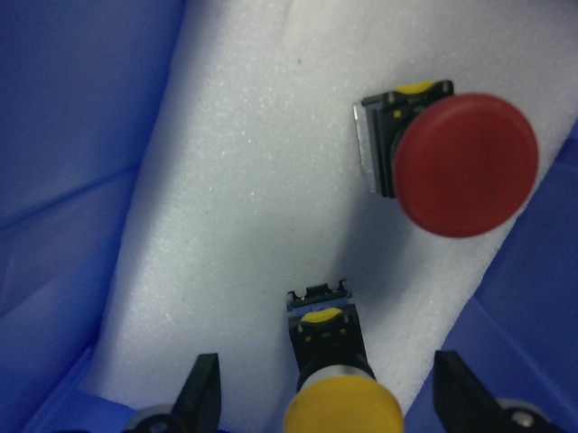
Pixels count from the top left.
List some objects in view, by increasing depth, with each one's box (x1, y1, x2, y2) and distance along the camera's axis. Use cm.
1. red push button: [394, 94, 538, 237]; 10.6 cm
2. blue plastic bin: [0, 0, 578, 433]; 12.0 cm
3. yellow push button: [284, 375, 404, 433]; 12.7 cm
4. yellow push button: [396, 81, 435, 95]; 14.0 cm
5. yellow push button: [301, 308, 342, 324]; 16.4 cm
6. white foam sheet: [85, 0, 578, 433]; 18.7 cm

